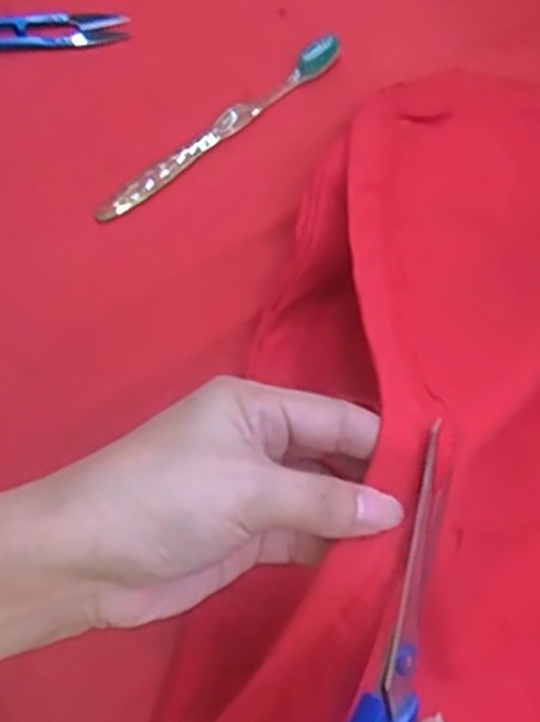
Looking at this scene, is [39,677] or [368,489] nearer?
[368,489]

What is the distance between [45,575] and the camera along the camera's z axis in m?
0.253

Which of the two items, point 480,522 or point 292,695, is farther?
point 480,522

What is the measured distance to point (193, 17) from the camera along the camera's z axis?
20.65 inches

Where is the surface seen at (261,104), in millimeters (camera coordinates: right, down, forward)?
(-5, -155, 508)

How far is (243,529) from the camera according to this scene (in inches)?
10.37

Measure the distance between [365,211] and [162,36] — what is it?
20.3 cm

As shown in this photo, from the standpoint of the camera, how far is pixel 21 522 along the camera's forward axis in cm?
25.6

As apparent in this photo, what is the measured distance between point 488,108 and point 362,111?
0.071 meters

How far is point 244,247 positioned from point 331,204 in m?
0.065

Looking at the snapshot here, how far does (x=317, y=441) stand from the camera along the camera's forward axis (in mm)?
290

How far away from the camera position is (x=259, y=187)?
0.489m

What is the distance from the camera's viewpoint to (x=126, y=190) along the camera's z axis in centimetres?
48.4

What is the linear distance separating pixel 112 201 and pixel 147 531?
27.4 centimetres

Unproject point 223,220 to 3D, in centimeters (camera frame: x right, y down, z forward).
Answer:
(-2.6, -8.0, 48.2)

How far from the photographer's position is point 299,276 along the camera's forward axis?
0.434 meters

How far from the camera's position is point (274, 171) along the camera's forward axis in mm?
494

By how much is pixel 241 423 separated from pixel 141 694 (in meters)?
0.180

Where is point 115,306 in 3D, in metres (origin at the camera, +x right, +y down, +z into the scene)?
(-0.084, -0.030, 0.459)

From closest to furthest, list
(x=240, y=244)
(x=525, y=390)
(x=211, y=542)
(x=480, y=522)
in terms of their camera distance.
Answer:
1. (x=211, y=542)
2. (x=525, y=390)
3. (x=480, y=522)
4. (x=240, y=244)

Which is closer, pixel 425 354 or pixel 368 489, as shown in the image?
pixel 368 489

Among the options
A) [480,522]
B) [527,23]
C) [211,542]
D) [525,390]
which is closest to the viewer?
[211,542]

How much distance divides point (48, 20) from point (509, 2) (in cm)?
29.9
